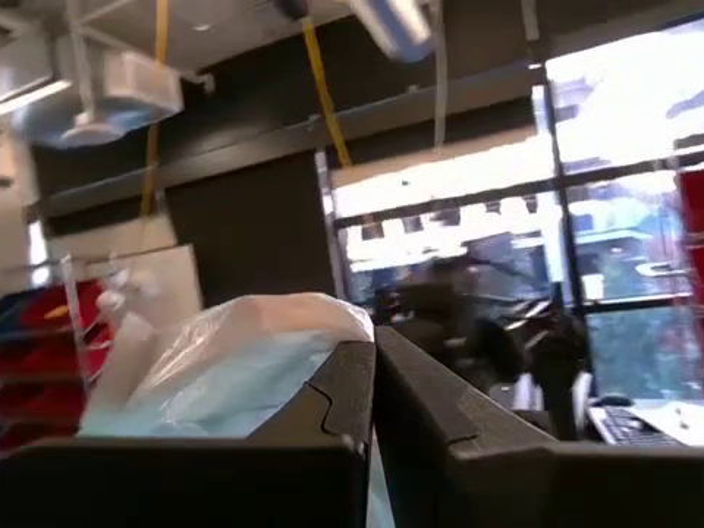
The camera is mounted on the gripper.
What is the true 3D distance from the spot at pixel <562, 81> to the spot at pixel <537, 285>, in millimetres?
about 1365mm
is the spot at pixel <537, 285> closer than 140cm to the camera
no
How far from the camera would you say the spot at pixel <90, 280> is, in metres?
about 3.710m
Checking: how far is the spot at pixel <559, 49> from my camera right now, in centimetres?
about 316.6cm
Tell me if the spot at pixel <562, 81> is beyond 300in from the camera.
no
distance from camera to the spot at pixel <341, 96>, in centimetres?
about 354.7cm
